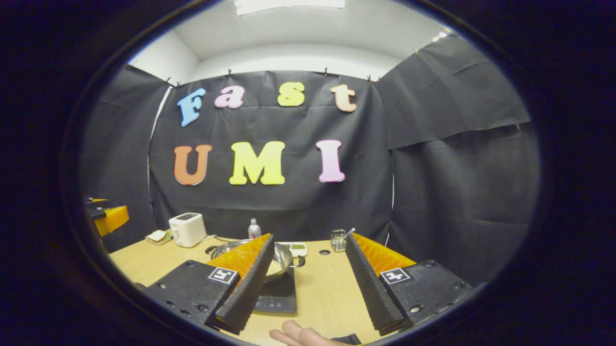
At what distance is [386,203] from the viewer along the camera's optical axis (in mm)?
1022

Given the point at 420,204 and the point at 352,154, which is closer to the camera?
the point at 420,204

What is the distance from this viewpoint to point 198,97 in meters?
0.880

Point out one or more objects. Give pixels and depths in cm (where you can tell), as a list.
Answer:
- cooktop (276, 295)
- pot (284, 257): 47.1 cm

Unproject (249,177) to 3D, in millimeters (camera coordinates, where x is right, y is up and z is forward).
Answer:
(-392, -8, 969)

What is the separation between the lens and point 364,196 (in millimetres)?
1031

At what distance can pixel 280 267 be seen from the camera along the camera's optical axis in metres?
0.453

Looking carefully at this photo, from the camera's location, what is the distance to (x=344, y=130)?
109.3 centimetres

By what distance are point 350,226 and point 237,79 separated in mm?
1617

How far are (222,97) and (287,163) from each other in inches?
32.71

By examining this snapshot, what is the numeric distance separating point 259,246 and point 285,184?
2.953 ft

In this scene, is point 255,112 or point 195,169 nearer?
point 195,169

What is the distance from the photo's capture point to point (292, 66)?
1119 mm

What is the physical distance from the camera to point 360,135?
43.49 inches

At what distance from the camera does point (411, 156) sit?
34.09 inches

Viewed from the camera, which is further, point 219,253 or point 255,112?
point 255,112

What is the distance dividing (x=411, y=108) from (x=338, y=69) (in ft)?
3.065

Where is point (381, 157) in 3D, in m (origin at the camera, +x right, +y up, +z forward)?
(0.545, 0.159, 1.075)
